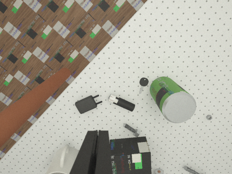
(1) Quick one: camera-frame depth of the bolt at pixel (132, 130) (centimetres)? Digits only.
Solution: 45.3
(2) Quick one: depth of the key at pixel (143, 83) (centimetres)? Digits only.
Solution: 42.3
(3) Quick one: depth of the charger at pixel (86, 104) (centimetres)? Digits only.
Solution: 42.3
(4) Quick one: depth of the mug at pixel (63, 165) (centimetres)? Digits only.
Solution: 40.7
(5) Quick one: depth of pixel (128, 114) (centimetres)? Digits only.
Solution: 45.3
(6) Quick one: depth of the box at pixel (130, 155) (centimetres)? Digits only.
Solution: 41.1
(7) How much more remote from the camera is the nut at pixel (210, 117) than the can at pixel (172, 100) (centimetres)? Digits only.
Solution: 14.9
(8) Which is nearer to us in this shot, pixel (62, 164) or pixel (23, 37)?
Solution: pixel (62, 164)
